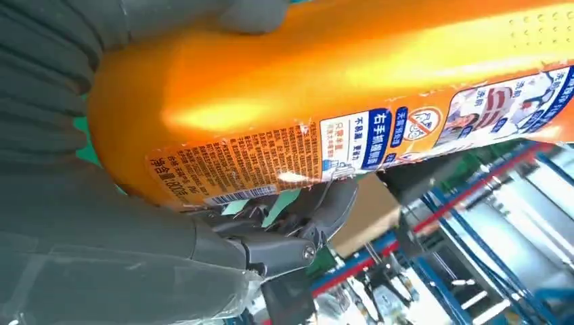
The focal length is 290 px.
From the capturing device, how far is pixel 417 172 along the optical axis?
0.793m

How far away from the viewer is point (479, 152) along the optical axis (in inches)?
102.57

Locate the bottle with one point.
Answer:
(352, 101)

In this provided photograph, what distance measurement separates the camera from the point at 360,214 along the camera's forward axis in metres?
0.777
